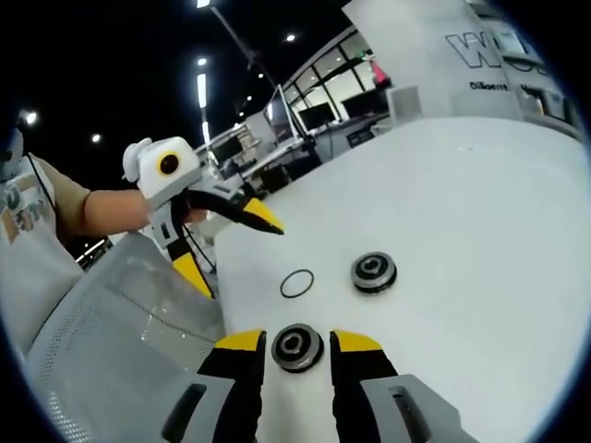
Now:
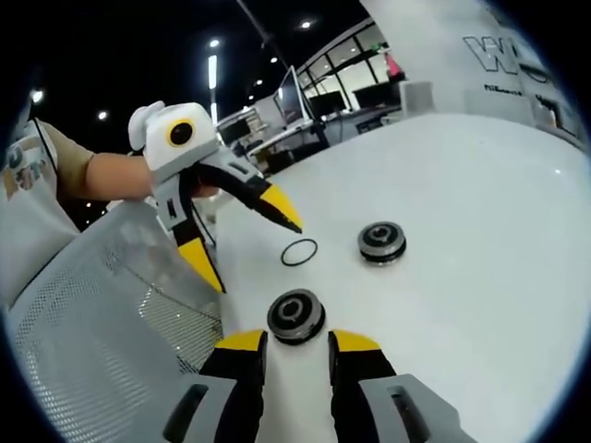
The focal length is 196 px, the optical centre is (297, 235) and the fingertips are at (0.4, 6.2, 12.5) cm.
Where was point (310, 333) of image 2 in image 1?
[310, 362]
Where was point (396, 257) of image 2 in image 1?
[388, 285]
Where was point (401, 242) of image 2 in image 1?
[391, 271]
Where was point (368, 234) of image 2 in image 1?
[361, 267]
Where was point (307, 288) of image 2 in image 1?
[306, 322]
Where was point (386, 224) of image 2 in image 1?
[377, 255]
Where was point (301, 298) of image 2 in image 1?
[300, 333]
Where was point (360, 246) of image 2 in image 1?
[353, 279]
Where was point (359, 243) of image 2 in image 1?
[352, 274]
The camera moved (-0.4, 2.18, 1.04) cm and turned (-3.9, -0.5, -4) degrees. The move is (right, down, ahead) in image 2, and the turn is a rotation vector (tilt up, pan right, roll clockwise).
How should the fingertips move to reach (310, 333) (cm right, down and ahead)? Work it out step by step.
Match in image 1: (310, 362)
Lens distortion: too large to triangulate
Depth: about 12.0 cm
Right of the camera: about 0.8 cm
Down from the camera: about 6.6 cm
Offset = (right, down, depth) - fingertips = (0.8, 6.6, 12.0) - (0.4, 6.2, 12.5) = (0.4, 0.4, -0.5) cm
Would the fingertips close on that exact spot? yes
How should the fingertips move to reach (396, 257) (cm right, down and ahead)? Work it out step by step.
Match in image 1: (388, 285)
Lens distortion: too large to triangulate
Depth: about 14.6 cm
Right of the camera: about 8.2 cm
Down from the camera: about 1.8 cm
Offset = (right, down, depth) - fingertips = (8.2, 1.8, 14.6) - (0.4, 6.2, 12.5) = (7.8, -4.4, 2.1) cm
Would the fingertips close on that exact spot? no
